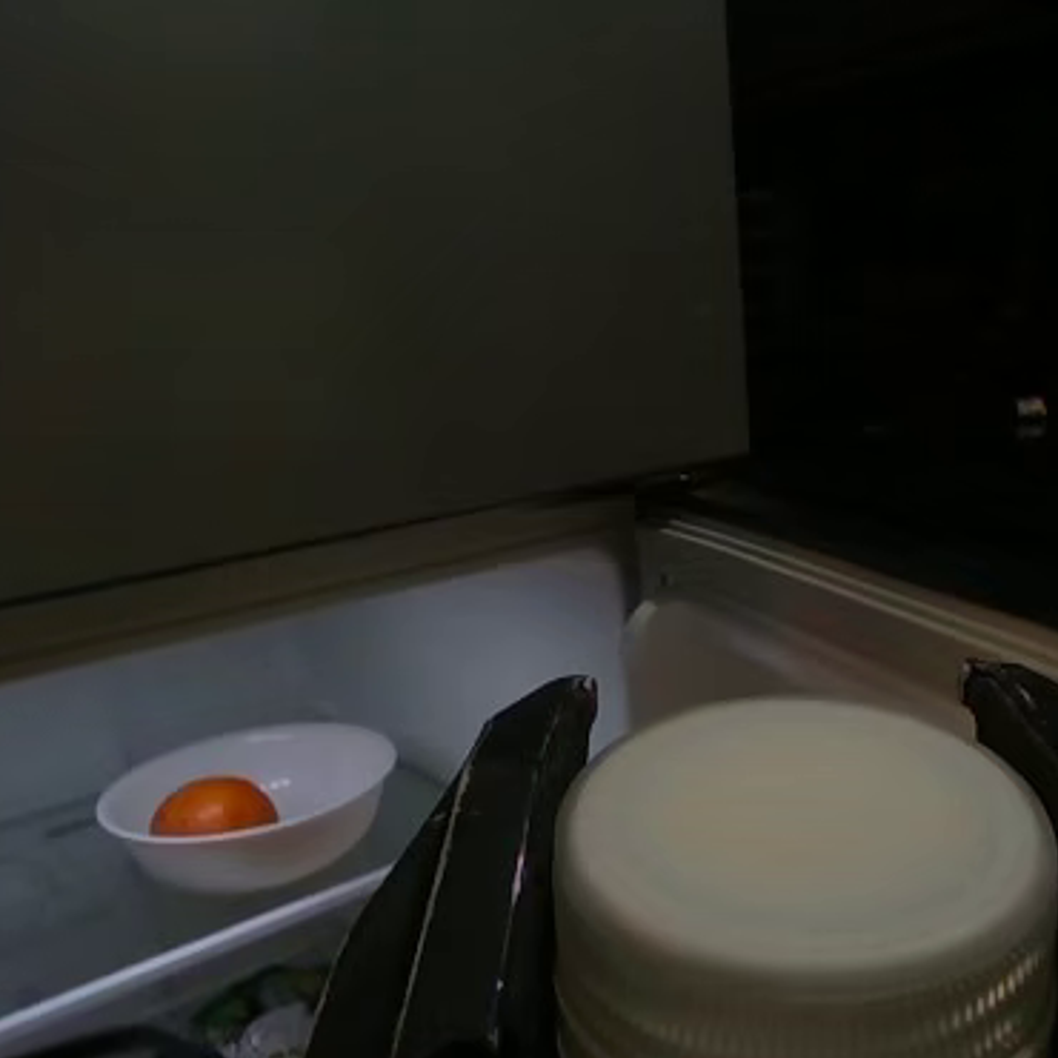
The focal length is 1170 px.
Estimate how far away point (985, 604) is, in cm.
35.6
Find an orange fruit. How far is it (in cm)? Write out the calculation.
Pixel: (207, 804)
Edge pixels: (156, 812), (270, 798)
Size in pixels = √((270 − 156)² + (812 − 798)²) = 115 px
Actual size ≈ 5.8 cm
Distance from the camera = focal length × actual size / size in pixels = 1170 × 5.8 / 115 = 59.0 cm
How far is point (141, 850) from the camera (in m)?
0.587
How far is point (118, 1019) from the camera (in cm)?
59.3
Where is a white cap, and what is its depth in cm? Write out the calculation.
Pixel: (804, 887)
Edge pixels: (559, 945), (1050, 945)
Size in pixels = 1050 − 559 = 491 px
Actual size ≈ 3.1 cm
Distance from the camera = focal length × actual size / size in pixels = 1170 × 3.1 / 491 = 7.4 cm
